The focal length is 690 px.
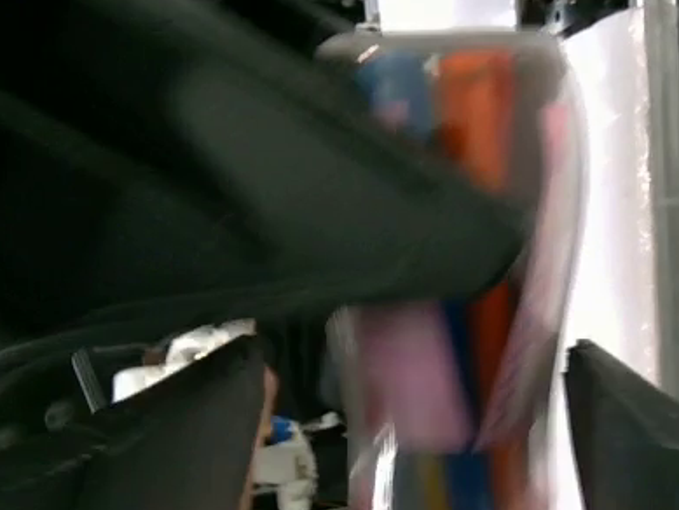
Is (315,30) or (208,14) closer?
(208,14)

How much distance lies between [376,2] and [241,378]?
76.1 cm

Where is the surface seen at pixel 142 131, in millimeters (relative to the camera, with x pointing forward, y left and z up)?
(92, 25, 16)

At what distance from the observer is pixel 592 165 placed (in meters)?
0.36

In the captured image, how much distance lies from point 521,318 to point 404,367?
0.071 feet

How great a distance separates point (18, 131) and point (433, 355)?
0.07 metres

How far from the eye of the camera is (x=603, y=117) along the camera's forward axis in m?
0.34

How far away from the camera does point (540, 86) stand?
0.318ft

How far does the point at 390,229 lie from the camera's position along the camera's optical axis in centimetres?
8.7

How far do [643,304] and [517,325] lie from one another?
0.25 meters

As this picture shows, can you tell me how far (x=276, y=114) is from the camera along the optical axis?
0.288ft

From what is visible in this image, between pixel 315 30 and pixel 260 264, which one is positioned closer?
pixel 260 264

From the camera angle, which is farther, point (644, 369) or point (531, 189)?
point (644, 369)

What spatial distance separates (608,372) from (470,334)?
2.7 cm

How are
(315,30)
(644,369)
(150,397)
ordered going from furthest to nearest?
1. (644,369)
2. (315,30)
3. (150,397)

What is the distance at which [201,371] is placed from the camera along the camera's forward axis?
0.405ft

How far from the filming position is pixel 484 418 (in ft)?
0.38

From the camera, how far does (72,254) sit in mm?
104

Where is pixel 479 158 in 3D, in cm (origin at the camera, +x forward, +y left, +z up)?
(9.5, -2.0, 1.4)

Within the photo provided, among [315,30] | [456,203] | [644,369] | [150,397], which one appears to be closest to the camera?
[456,203]

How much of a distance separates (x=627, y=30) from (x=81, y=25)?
29.4cm

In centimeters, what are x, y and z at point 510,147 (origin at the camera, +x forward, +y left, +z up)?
(9.5, -2.4, 1.5)

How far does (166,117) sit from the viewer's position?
0.09 meters
